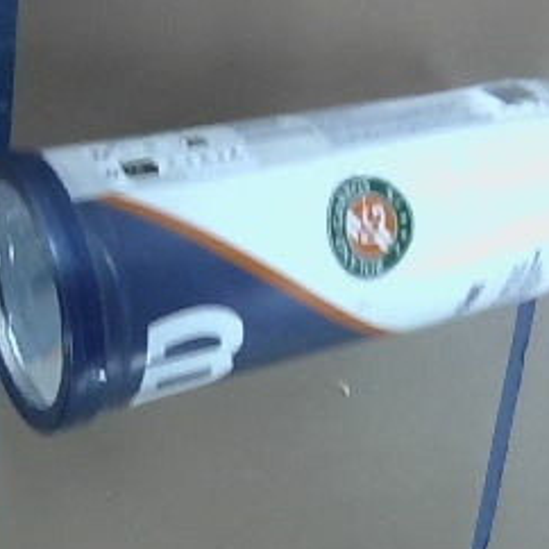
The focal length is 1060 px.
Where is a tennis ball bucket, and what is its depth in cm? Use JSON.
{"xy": [153, 266], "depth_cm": 27.0}
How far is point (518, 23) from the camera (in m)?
0.41
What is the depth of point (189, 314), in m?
0.28
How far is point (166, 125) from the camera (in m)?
0.35
